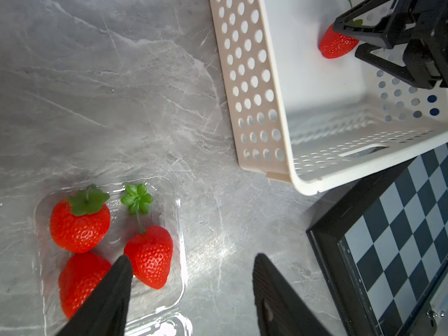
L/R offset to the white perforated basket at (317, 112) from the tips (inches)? 6.2 in to the right
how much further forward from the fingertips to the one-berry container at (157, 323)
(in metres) 0.046 m
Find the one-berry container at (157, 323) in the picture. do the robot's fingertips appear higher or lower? higher
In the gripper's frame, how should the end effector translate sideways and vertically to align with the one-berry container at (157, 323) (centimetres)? 3.3 cm to the left and 13.7 cm down
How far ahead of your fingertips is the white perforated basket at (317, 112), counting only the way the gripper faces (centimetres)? 21.0 cm
